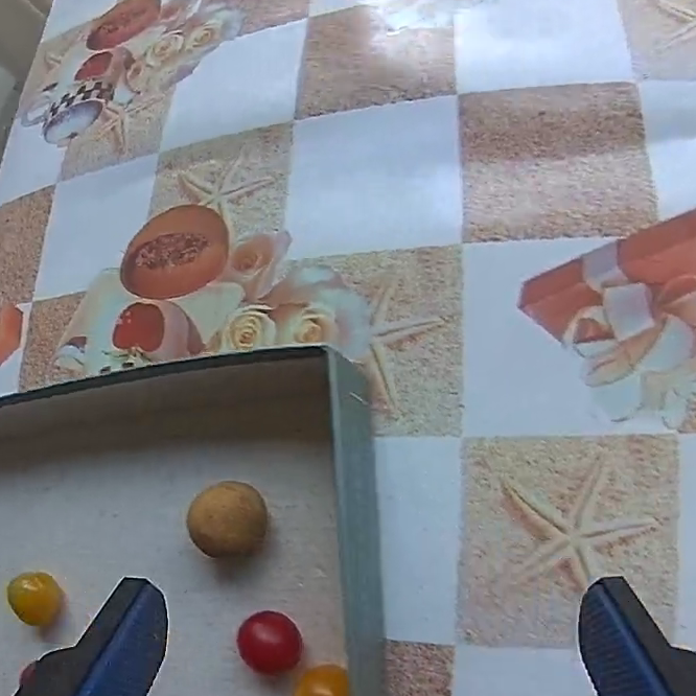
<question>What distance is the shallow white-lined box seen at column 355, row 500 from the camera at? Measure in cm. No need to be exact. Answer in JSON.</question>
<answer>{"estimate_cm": 18}</answer>
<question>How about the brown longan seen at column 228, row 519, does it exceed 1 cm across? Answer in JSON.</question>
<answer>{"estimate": true}</answer>
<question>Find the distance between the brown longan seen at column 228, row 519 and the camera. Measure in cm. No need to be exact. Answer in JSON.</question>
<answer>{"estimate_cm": 19}</answer>
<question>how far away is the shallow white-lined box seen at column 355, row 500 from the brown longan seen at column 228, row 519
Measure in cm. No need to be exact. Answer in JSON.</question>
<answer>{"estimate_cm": 4}</answer>
